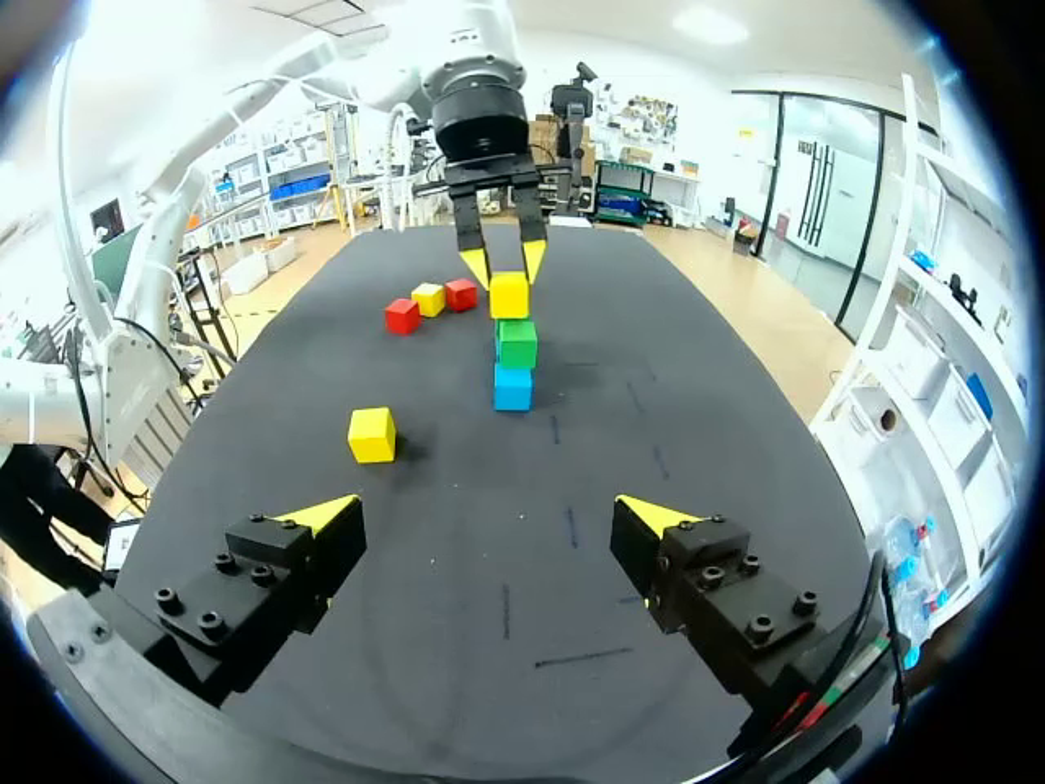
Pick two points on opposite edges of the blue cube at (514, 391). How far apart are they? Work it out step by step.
Physical size ≈ 3.5 cm
Edge pixels: (514, 369), (514, 410)
Apparent size = 410 - 369 = 41 px
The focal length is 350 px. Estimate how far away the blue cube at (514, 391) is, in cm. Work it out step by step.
Distance from the camera = focal length × physical size / apparent size = 350 × 3.5 / 41 = 29.9 cm
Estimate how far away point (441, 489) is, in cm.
23.7
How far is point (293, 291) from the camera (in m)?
2.315
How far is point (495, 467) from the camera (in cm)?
25.3
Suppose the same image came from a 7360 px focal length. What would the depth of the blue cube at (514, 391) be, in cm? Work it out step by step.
Distance from the camera = focal length × physical size / apparent size = 7360 × 3.5 / 41 = 628.3 cm
